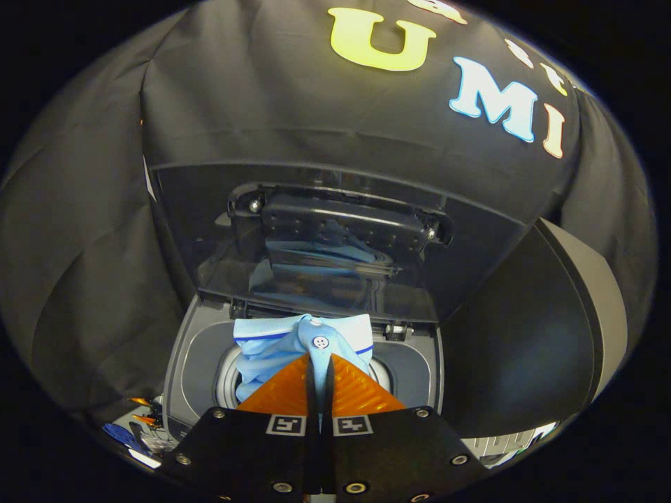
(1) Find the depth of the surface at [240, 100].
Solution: 44.5cm
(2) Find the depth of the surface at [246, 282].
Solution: 25.1cm
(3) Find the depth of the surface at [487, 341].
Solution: 27.9cm
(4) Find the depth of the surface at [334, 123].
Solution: 55.5cm
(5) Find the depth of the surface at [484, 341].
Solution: 28.4cm
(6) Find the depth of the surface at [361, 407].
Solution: 7.4cm
